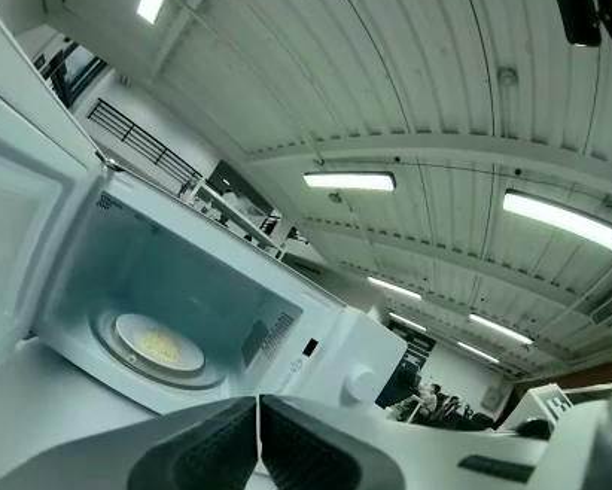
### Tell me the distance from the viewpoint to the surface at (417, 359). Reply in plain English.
Around 398 centimetres.

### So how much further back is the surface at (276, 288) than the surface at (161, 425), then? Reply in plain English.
It's 19 centimetres farther away.

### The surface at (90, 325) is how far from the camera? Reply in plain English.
The surface at (90, 325) sits about 19 centimetres away.

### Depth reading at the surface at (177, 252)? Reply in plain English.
I'd estimate 42 centimetres.

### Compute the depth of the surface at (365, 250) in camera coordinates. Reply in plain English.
414 centimetres from the camera.

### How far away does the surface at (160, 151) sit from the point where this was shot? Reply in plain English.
Approximately 311 centimetres.

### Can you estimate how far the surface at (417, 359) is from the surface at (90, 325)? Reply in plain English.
Best guess: 499 centimetres.

